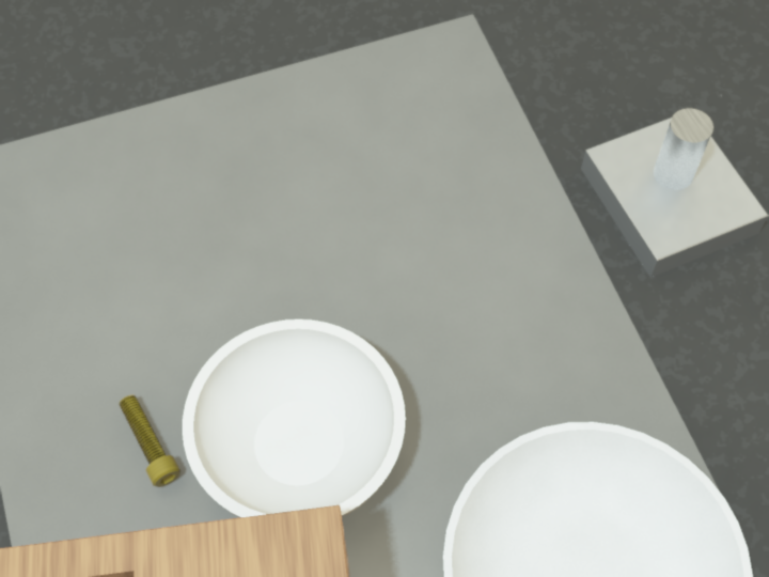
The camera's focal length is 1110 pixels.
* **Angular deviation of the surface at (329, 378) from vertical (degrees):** 49 deg
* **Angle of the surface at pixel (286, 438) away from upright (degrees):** 90 deg
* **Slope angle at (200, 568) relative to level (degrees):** 0 deg
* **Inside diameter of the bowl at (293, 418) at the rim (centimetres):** 7.9 cm
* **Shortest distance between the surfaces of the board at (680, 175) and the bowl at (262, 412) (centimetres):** 13.1 cm
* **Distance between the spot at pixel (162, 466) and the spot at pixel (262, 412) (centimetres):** 4.6 cm
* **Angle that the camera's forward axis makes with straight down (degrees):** 29 deg
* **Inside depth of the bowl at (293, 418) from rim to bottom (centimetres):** 2.6 cm
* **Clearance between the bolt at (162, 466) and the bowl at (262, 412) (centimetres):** 1.4 cm
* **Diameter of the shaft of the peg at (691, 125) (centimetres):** 1.8 cm
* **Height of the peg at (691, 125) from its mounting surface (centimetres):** 3.6 cm
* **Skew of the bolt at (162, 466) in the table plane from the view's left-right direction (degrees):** 60 deg
